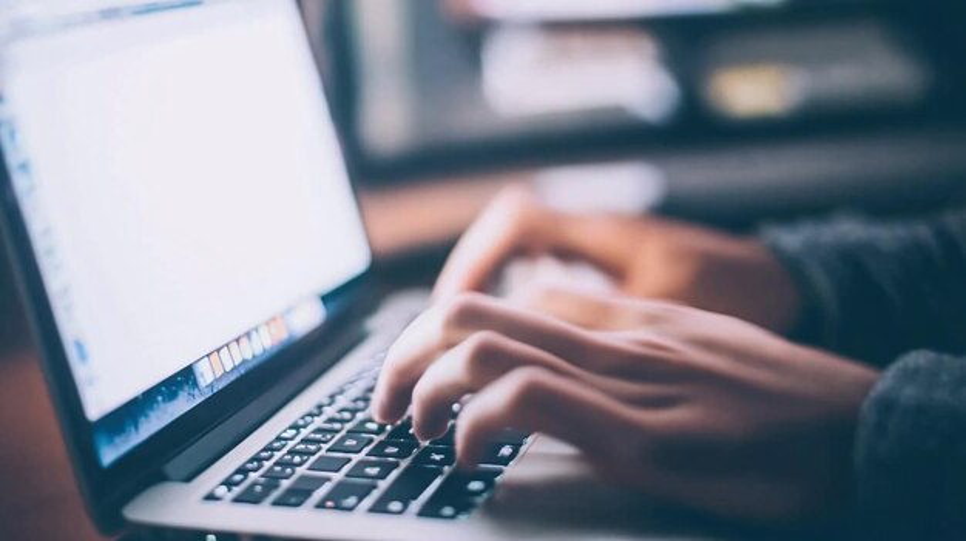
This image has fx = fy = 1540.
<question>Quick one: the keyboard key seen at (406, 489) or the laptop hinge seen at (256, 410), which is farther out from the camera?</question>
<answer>laptop hinge</answer>
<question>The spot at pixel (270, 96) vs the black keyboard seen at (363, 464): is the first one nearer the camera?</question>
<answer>No</answer>
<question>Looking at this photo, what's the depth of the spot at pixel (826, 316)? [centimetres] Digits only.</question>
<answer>87.3</answer>
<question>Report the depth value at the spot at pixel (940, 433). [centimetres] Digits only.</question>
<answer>63.6</answer>
